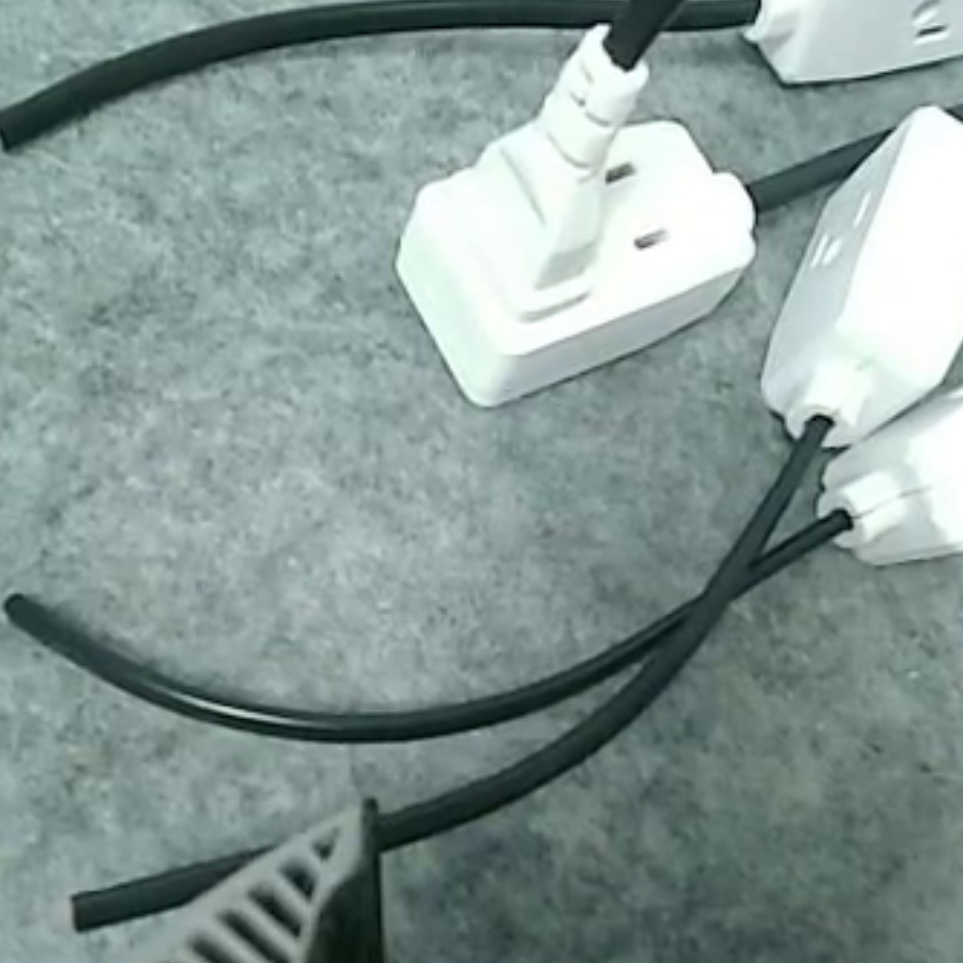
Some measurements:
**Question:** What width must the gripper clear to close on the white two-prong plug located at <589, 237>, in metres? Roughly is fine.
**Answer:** Roughly 0.05m.

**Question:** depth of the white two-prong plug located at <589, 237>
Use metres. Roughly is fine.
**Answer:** Roughly 0.17m.

